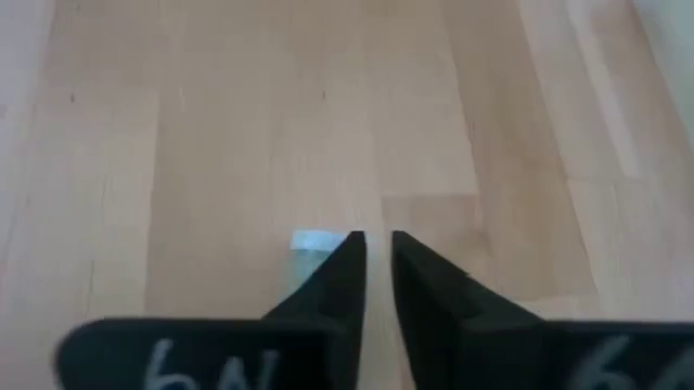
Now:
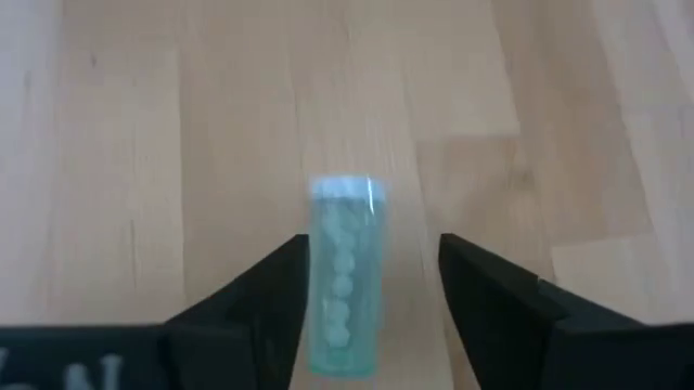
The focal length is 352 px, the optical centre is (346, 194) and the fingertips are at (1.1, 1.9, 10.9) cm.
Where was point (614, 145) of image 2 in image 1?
[560, 210]
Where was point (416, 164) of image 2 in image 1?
[383, 219]
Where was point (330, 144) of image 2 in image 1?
[301, 199]
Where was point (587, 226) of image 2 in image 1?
[536, 284]
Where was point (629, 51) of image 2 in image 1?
[571, 125]
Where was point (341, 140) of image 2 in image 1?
[312, 195]
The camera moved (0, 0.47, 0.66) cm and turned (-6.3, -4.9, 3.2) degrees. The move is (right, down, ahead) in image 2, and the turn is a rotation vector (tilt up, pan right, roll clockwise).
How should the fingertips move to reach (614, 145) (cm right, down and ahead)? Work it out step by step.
Same point in image 1: (560, 210)
Lens distortion: small
Corrected for the turn = (560, 210) rotated by (6.3, 4.9, -3.2) degrees = (604, 157)
Shift in y = 157 − 145 = 12 px
Pixels from centre = 157 − 194 = -37 px
Depth = (focal length × move down − pixels from centre × move ahead) / shift = (352 × 0.47 − (-37) × 0.66) / 12 = (165.44 − (-24.42)) / 12 = 189.86 / 12 = 15.8 cm
Right of the camera ≈ 12.2 cm
Down from the camera ≈ -2.2 cm
From the fingertips = (right, down, depth) − fingertips = (12.2, -2.2, 15.8) − (1.1, 1.9, 10.9) = (11.1, -4.1, 4.9) cm
If I closed now, would that point be between the fingertips? no
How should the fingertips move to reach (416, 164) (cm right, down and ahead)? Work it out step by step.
Same point in image 1: (383, 219)
Lens distortion: small
Corrected for the turn = (383, 219) rotated by (6.3, 4.9, -3.2) degrees = (414, 177)
Shift in y = 177 − 164 = 13 px
Pixels from centre = 177 − 194 = -17 px
Depth = (focal length × move down − pixels from centre × move ahead) / shift = (352 × 0.47 − (-17) × 0.66) / 13 = (165.44 − (-11.22)) / 13 = 176.66 / 13 = 13.6 cm
Right of the camera = (x − centre x) × depth / focal length = (416 − 346) × 13.6 / 352 = 2.7 cm
Down from the camera = (y − centre y) × depth / focal length = (164 − 194) × 13.6 / 352 = -1.2 cm
From the fingertips = (right, down, depth) − fingertips = (2.7, -1.2, 13.6) − (1.1, 1.9, 10.9) = (1.6, -3.1, 2.7) cm
If I closed now, would that point be between the fingertips? no
